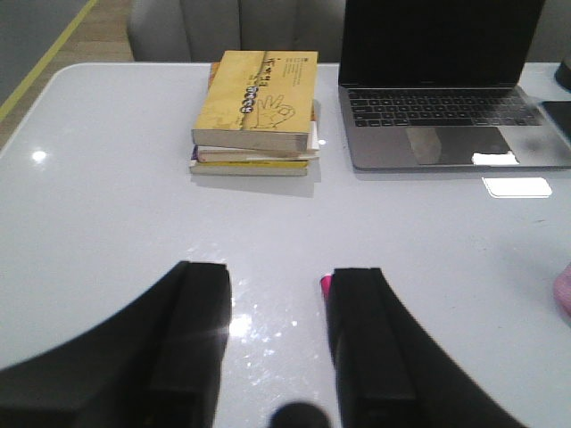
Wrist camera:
Operator: What depth would a depth sensor at the camera report for the spot at column 50, row 254? Roughly is fine.
Robot: 19 inches
Operator: Let me know the depth of the spot at column 467, row 76. Roughly is fine.
Robot: 28 inches
Operator: Find the distance between the spot at column 548, row 129 and the camera. Roughly is fine.
Robot: 25 inches
Operator: What distance separates the spot at column 467, row 76 from the spot at column 50, row 254? Roughly is fine.
Robot: 26 inches
Operator: Is the spot at column 450, row 201 more distant from the camera than 12 inches?
Robot: yep
Operator: Is the spot at column 198, row 242 set back farther from the camera than the spot at column 372, row 308?
Robot: yep
Operator: Tell me how far into the scene the spot at column 432, row 390 sits, measured from the camera. Roughly is fine.
Robot: 3 inches
